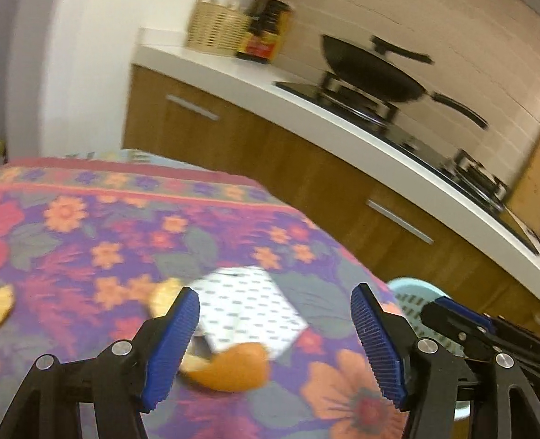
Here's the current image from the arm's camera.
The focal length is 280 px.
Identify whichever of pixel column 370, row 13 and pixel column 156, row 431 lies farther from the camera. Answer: Pixel column 370, row 13
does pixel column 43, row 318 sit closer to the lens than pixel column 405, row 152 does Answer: Yes
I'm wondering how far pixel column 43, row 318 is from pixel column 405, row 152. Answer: 0.597 metres
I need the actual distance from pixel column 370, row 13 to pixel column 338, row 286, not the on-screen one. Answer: 0.980 metres
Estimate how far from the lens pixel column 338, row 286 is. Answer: 0.300 metres
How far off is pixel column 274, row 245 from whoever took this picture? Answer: 0.318 metres
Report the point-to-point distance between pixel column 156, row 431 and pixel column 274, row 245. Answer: 0.227 metres
